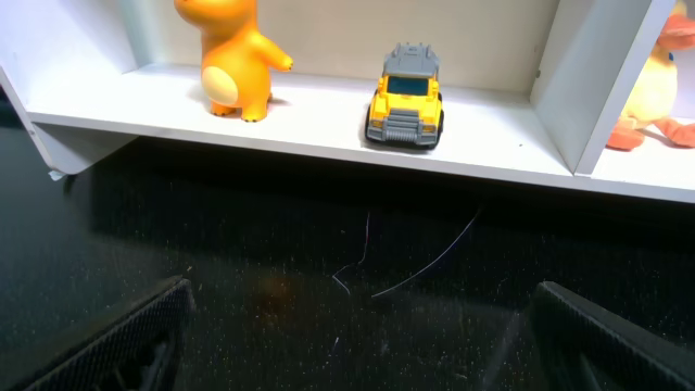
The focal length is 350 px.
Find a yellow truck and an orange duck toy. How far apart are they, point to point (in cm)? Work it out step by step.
Yellow truck: at (407, 96), depth ≈ 26.8 cm
Orange duck toy: at (230, 54), depth ≈ 30.6 cm
Offset in the image plane ≈ 15.4 cm
Depth offset = 30.6 − 26.8 = 3.8 cm
Total distance = √(offset in the image plane² + depth offset²) = √(15.4² + 3.8²) = 15.9 cm
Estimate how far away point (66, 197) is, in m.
0.40
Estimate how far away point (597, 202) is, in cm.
39.5
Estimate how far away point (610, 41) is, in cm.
24.0
